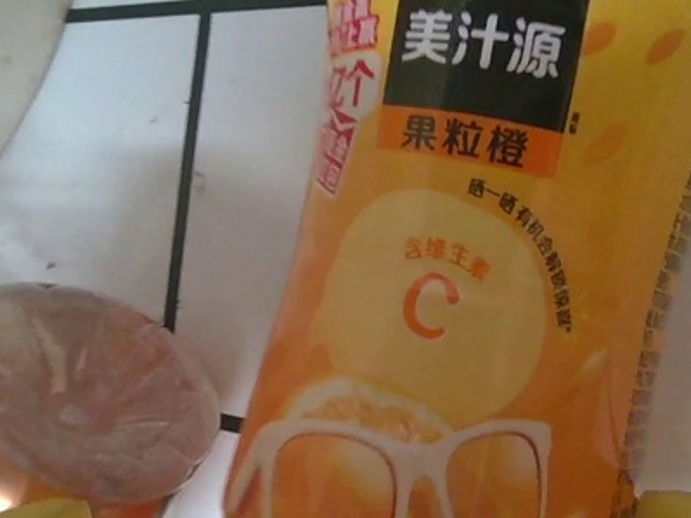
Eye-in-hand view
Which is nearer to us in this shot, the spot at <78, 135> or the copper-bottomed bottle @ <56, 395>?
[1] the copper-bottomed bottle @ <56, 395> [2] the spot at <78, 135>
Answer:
1
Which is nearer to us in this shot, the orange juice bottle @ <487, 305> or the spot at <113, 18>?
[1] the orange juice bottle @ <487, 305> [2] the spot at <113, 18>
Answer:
1
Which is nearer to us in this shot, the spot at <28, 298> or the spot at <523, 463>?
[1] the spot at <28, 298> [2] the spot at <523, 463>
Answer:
2
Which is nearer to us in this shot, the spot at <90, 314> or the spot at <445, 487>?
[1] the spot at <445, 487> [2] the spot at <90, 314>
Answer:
1
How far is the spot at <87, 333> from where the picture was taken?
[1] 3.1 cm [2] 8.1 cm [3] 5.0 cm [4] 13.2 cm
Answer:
4
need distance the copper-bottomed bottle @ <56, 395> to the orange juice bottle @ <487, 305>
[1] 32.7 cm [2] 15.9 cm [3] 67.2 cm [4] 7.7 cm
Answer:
4
